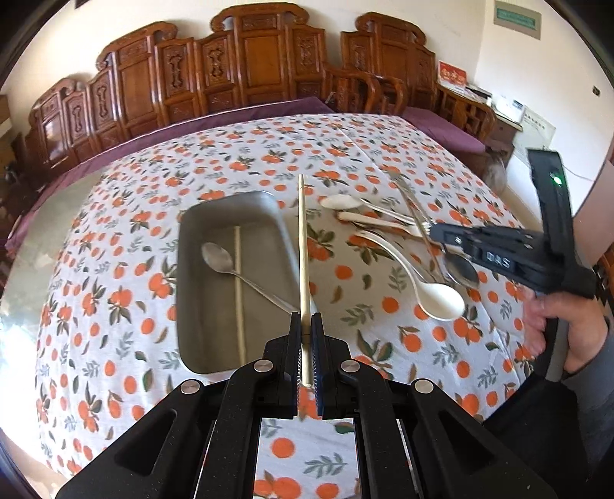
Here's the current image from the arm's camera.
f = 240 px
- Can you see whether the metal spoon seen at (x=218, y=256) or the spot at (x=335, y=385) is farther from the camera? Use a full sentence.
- From the camera's viewpoint, the farther of the metal spoon seen at (x=218, y=256) and the spot at (x=335, y=385) is the metal spoon seen at (x=218, y=256).
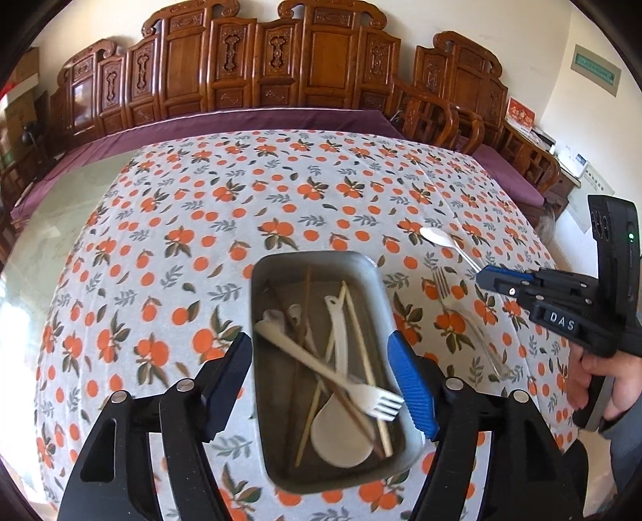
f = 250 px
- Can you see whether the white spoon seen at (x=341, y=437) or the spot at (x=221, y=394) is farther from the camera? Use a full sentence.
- From the camera's viewpoint, the farther of the white spoon seen at (x=341, y=437) and the spot at (x=221, y=394) is the white spoon seen at (x=341, y=437).
